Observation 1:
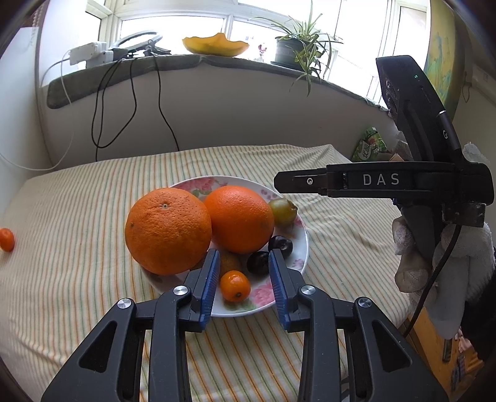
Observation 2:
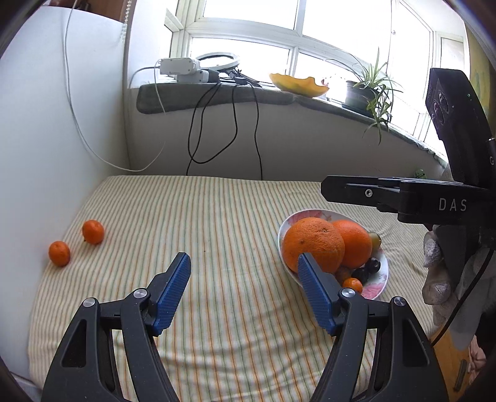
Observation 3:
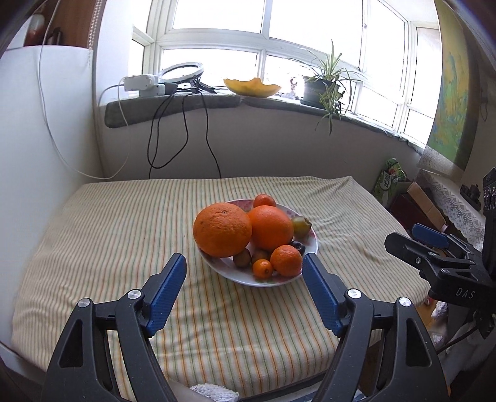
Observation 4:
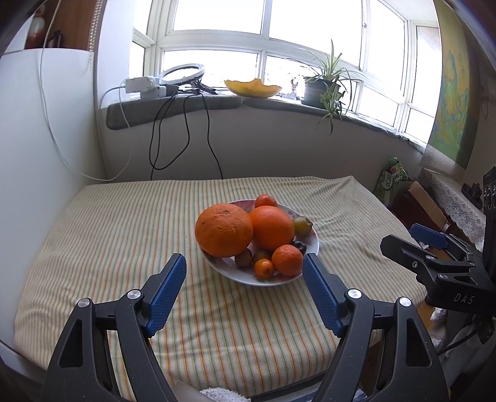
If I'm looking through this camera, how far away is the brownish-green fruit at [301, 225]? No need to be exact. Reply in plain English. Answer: Around 271 mm.
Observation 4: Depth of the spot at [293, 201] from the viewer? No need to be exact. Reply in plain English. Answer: Estimated at 411 mm.
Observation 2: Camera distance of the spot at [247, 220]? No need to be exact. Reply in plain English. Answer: That's 310 mm.
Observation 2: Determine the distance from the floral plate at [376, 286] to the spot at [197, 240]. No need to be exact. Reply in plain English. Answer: Approximately 260 mm.
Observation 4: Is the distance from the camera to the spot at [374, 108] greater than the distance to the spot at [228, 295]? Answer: yes
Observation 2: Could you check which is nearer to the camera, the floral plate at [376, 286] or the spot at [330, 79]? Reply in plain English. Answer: The floral plate at [376, 286].
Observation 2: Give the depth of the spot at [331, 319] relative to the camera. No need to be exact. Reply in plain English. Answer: The depth is 60 mm.
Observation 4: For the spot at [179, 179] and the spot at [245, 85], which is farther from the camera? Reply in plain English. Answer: The spot at [179, 179].
